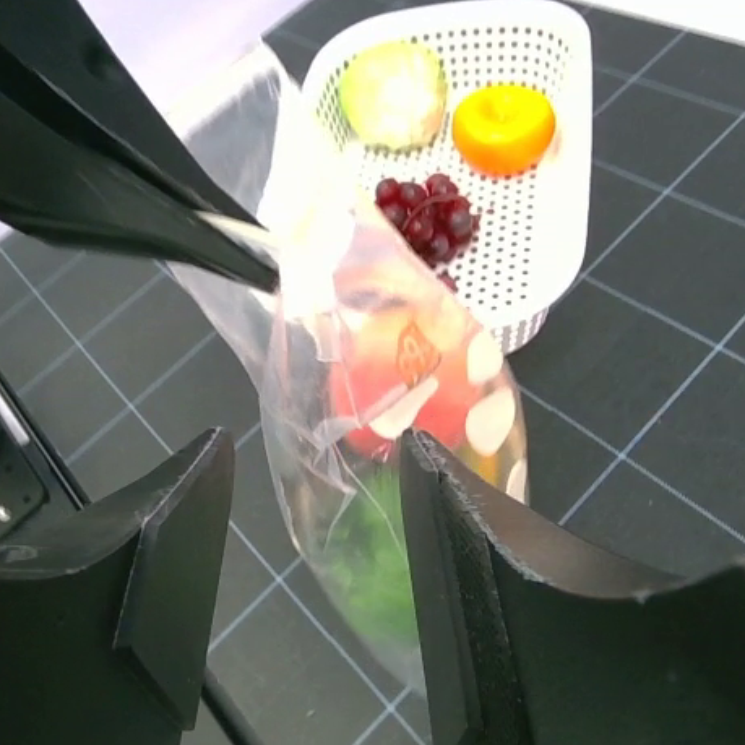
Side to side, the width of the pale green vegetable @ 393,83 is about 9 cm.
Edge to edge, the orange fruit @ 505,124 spans 8 cm.
The straight-line distance between the white basket @ 523,258 and the pale green vegetable @ 393,83 is 19 cm.
